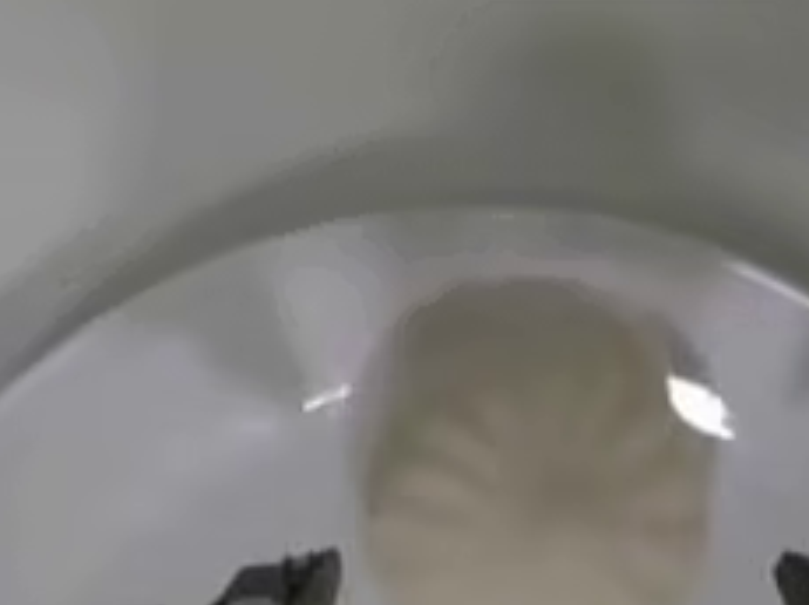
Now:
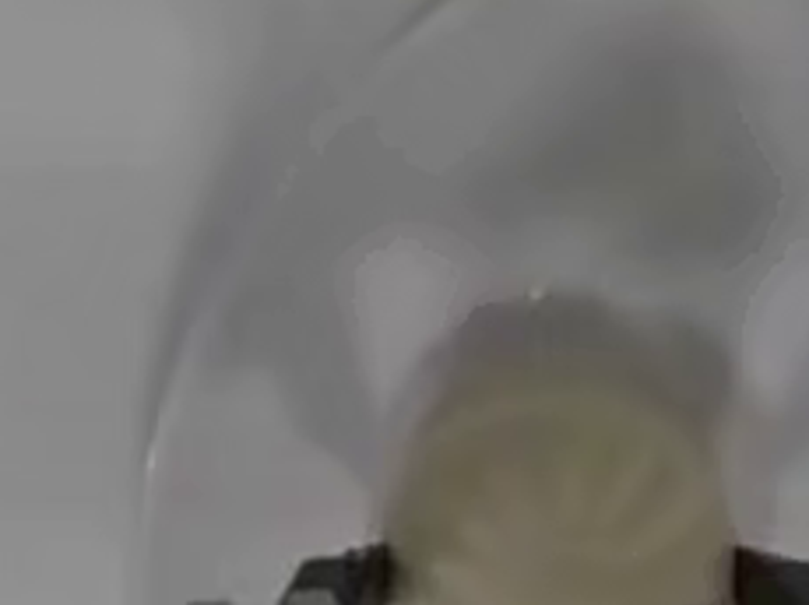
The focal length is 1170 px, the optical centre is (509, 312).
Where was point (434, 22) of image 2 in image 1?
out of view
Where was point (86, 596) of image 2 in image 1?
out of view
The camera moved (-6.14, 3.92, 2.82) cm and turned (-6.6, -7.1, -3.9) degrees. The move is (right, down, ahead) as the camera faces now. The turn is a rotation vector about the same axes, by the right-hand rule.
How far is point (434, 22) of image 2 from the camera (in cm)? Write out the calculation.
Match in image 1: out of view, so can't triangulate
Estimated depth ≈ 22.8 cm
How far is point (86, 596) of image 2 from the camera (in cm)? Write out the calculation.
Match in image 1: out of view, so can't triangulate
Estimated depth ≈ 26.0 cm
